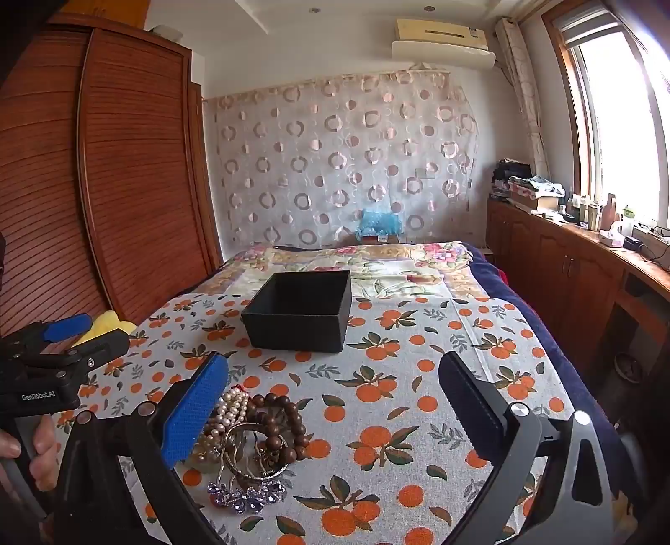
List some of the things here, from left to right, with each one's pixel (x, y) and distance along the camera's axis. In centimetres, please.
- silver bangle: [228, 441]; 18.7 cm
- white pearl necklace: [230, 409]; 21.3 cm
- brown wooden bead bracelet: [287, 455]; 17.1 cm
- black open box: [305, 311]; 42.3 cm
- blue plastic bag: [372, 223]; 211.3 cm
- cardboard box: [391, 238]; 198.0 cm
- black bag: [505, 169]; 158.0 cm
- cardboard box: [542, 203]; 119.7 cm

